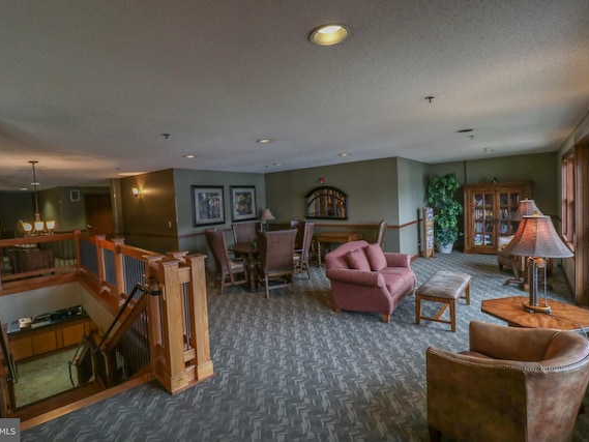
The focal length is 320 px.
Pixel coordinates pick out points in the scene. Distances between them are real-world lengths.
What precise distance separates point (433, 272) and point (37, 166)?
7.49m

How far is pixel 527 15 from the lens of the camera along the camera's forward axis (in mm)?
1507

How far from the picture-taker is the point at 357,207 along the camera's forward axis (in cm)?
727

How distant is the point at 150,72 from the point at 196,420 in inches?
92.2

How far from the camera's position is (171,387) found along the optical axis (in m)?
2.54

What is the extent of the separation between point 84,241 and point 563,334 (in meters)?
6.47

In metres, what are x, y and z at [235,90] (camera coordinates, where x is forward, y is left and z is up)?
(2.28, 0.43, 0.94)

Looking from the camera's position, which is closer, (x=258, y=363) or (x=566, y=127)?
(x=258, y=363)

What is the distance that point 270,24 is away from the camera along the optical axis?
4.76 feet

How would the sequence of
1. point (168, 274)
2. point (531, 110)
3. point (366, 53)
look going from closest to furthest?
point (366, 53) → point (168, 274) → point (531, 110)

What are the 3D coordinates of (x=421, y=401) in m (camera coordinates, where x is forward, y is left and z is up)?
(2.39, -0.93, -1.33)

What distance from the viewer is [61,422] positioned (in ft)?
7.11

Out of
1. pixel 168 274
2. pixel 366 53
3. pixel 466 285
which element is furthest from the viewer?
pixel 466 285

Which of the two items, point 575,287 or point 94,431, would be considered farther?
point 575,287

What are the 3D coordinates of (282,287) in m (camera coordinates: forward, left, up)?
(5.05, 0.21, -1.05)

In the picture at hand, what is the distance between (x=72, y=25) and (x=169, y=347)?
7.39ft

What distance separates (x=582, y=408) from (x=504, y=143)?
458 centimetres

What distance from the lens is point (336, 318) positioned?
402cm

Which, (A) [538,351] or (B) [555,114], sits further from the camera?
(B) [555,114]

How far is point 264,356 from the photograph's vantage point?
3104 mm

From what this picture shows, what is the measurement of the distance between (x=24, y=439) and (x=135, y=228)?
671cm

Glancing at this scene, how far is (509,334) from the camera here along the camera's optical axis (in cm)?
212

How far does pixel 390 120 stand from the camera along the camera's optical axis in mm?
3439
